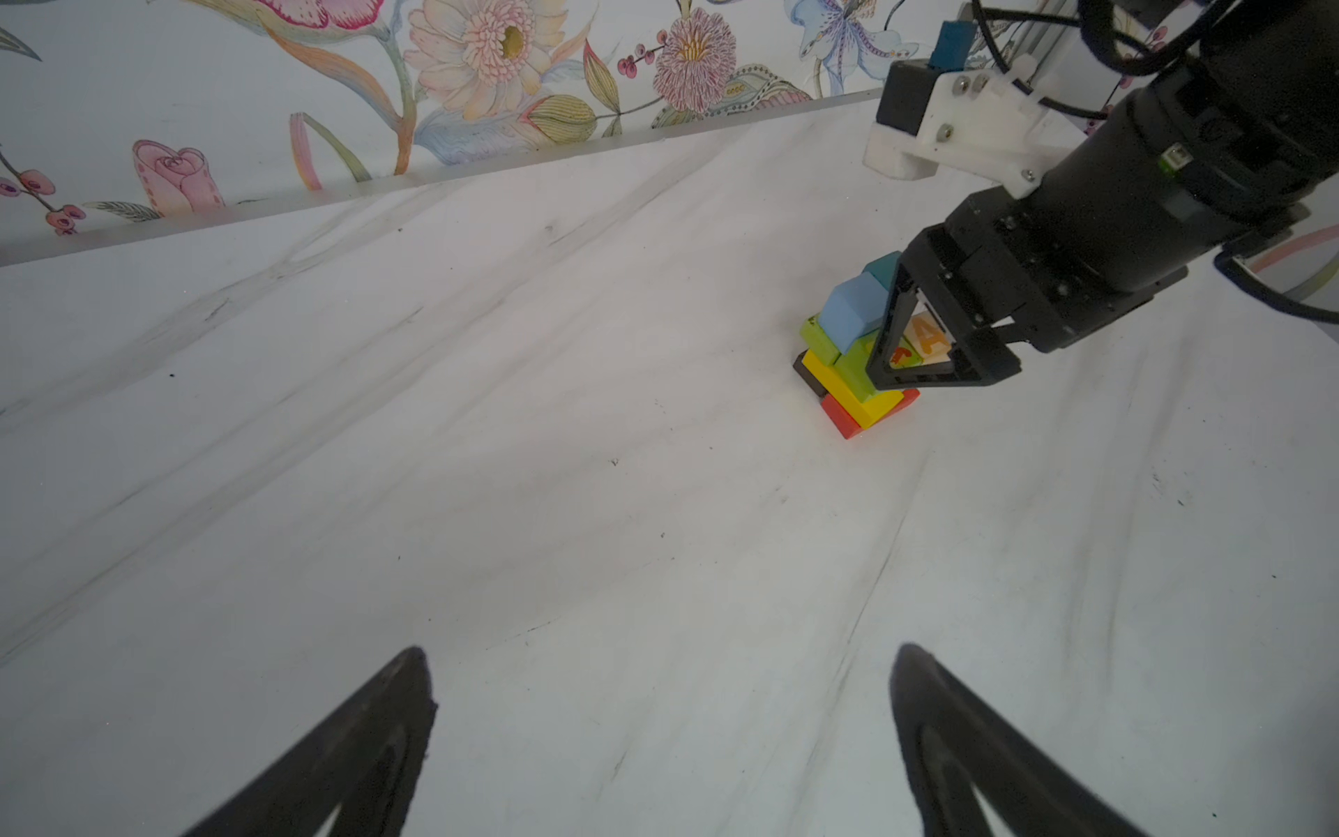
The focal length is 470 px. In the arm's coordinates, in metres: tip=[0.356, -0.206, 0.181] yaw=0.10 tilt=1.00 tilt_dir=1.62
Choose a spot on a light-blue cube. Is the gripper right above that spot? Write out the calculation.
Light-blue cube: at (853, 309)
Spot straight below the gripper: (632, 693)
Gap right in the image ≈ 0.124 m
Gap up in the image ≈ 0.181 m
Image right, in the arm's axes = (cos(yaw), sin(yaw)) = (cos(0.10), sin(0.10)) = (0.995, 0.100)
Image up, in the arm's axes = (-sin(yaw), cos(yaw)) = (-0.100, 0.995)
Move = gap right · image right + gap up · image up = 0.124 · (0.995, 0.100) + 0.181 · (-0.100, 0.995) = (0.105, 0.192) m
New position = tip + move = (0.356, -0.206) + (0.105, 0.192) = (0.461, -0.014) m
Distance to move = √(0.105² + 0.192²) = 0.219 m
Lined up (within 0.02 m)? 0.219 ≥ 0.02, so no
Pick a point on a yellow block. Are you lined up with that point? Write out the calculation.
Yellow block: at (876, 408)
Spot straight below the gripper: (632, 693)
Gap right in the image ≈ 0.151 m
Gap up in the image ≈ 0.146 m
Image right, in the arm's axes = (cos(yaw), sin(yaw)) = (cos(0.10), sin(0.10)) = (0.995, 0.100)
Image up, in the arm's axes = (-sin(yaw), cos(yaw)) = (-0.100, 0.995)
Move = gap right · image right + gap up · image up = 0.151 · (0.995, 0.100) + 0.146 · (-0.100, 0.995) = (0.136, 0.160) m
New position = tip + move = (0.356, -0.206) + (0.136, 0.160) = (0.492, -0.046) m
Distance to move = √(0.136² + 0.160²) = 0.210 m
Lined up (within 0.02 m)? 0.210 ≥ 0.02, so no
